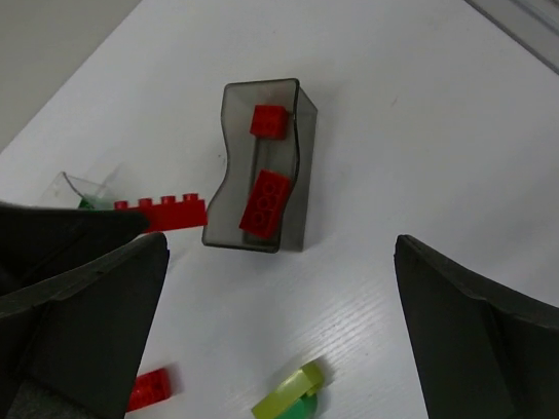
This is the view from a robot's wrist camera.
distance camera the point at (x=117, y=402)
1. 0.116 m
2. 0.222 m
1. 0.116 m
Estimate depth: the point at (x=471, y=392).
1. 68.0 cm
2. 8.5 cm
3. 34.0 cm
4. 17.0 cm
2. 8.5 cm
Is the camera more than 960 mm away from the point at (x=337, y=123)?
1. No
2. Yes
1. No
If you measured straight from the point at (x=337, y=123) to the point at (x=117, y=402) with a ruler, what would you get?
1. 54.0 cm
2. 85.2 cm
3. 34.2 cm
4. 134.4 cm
3. 34.2 cm
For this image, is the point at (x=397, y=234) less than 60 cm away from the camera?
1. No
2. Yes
2. Yes
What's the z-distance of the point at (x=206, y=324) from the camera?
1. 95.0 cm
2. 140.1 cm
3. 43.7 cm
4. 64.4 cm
3. 43.7 cm
